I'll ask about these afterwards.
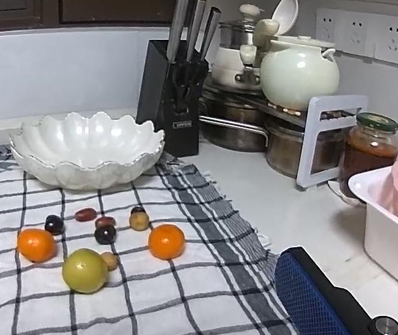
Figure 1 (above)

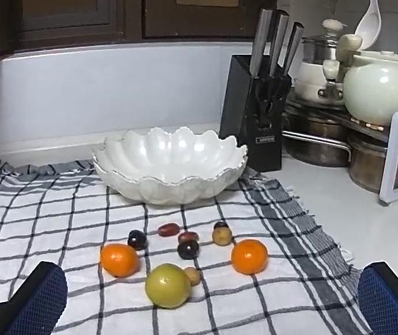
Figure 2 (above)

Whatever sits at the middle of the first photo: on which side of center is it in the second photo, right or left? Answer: Right
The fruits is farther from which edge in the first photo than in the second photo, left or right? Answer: Right
